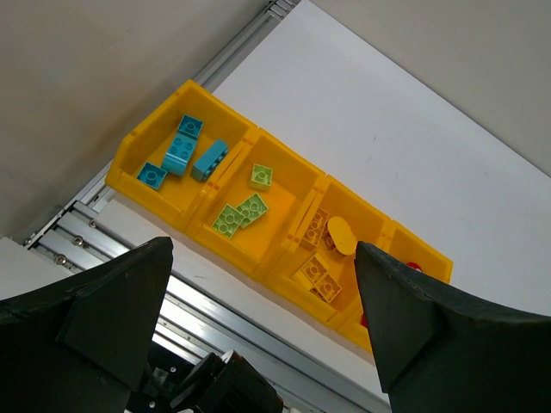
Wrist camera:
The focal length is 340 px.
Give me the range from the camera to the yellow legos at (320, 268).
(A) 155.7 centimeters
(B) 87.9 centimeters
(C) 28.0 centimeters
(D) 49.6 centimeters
(D) 49.6 centimeters
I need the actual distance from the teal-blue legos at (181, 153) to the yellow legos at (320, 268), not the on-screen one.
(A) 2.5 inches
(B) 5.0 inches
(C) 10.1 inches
(C) 10.1 inches
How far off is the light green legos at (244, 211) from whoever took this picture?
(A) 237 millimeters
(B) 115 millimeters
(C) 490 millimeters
(C) 490 millimeters
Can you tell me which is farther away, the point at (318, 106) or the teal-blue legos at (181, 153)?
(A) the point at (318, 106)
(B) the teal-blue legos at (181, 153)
(A) the point at (318, 106)
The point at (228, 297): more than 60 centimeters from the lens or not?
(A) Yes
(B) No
(B) No
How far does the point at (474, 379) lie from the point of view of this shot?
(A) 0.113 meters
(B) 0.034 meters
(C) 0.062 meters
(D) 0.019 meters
(C) 0.062 meters
